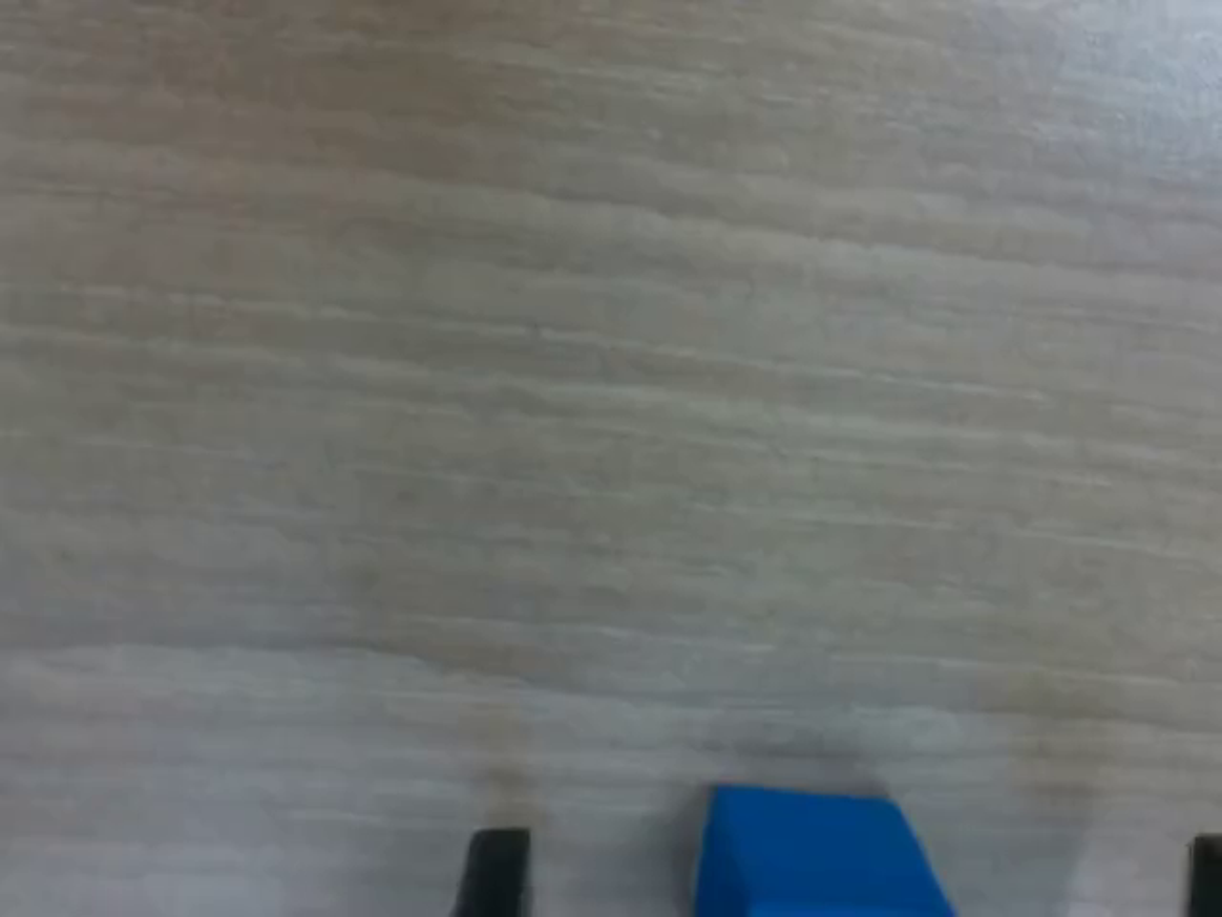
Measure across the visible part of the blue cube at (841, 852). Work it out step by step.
Actual size ≈ 2.8 cm
Opposite edges: (701, 852), (923, 852)
Size in the image = 923 − 701 = 222 px
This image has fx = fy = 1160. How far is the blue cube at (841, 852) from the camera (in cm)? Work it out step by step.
Depth = focal length × actual size ÷ size in the image = 1160 × 2.8 ÷ 222 = 14.6 cm
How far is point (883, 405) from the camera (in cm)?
14.6
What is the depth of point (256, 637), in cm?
14.8
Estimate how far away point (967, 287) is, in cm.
14.2
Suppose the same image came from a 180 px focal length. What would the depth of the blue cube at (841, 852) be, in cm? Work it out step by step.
Depth = focal length × actual size ÷ size in the image = 180 × 2.8 ÷ 222 = 2.3 cm
